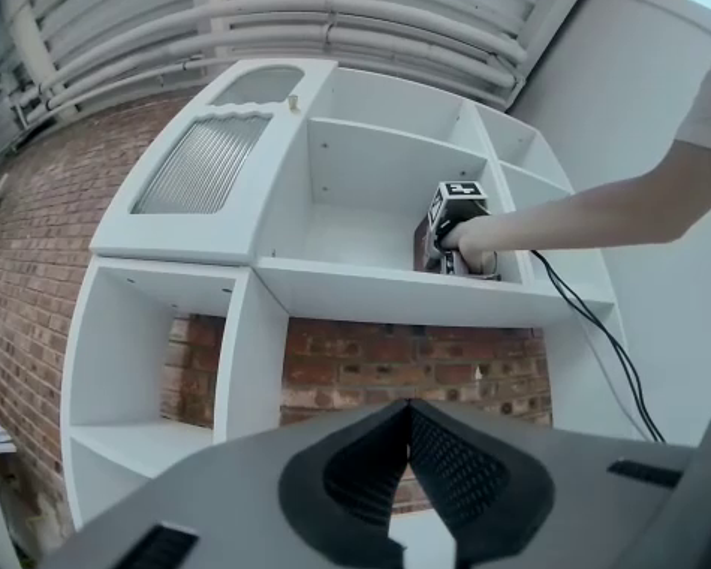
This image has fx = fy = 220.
Prompt: Say whether the spot at pixel x=407, y=123 sits closer to the lens than the spot at pixel x=530, y=322 does.
Response: No.

Prompt: the depth at the spot at pixel x=298, y=310 (mm)? Digits only.
Response: 444

Prompt: Compute the depth of the spot at pixel x=210, y=262 in camera coordinates. Report lengths in mm. Digits only.
Response: 261

Prompt: In this picture, how far from the camera is the spot at pixel x=448, y=175 (mm)? Digits only.
Response: 465

Prompt: For my depth test, please say which of the spot at pixel x=530, y=301 and the spot at pixel x=478, y=116 is the farther object.
Response: spot at pixel x=478, y=116

Prompt: how far is the spot at pixel x=448, y=175 from the spot at pixel x=210, y=262 in real life
Report lengths in mm. Digits only.
Response: 491

